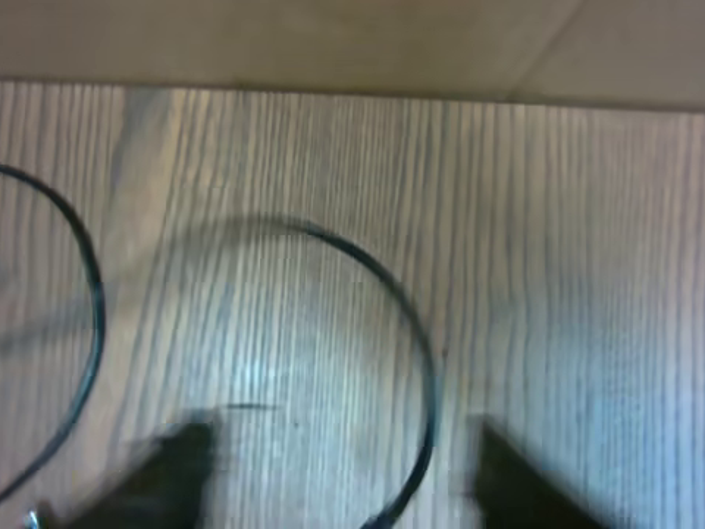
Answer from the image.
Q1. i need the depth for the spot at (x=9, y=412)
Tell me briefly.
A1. About 10.4 inches from the camera.

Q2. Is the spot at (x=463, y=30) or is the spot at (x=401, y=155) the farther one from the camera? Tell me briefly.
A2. Looks like the spot at (x=401, y=155).

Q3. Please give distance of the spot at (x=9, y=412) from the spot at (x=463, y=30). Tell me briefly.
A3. Straight line: 12.1 inches.

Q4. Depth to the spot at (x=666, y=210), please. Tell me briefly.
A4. Close to 10.4 inches.

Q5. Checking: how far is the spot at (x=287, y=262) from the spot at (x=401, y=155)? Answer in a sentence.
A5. I get 3.5 inches.

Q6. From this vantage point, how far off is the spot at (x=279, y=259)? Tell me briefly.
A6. 10.5 inches from the camera.

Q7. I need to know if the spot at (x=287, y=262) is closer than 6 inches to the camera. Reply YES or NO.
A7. NO.

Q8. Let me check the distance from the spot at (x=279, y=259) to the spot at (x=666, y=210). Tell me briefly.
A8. Looks like 8.5 inches.

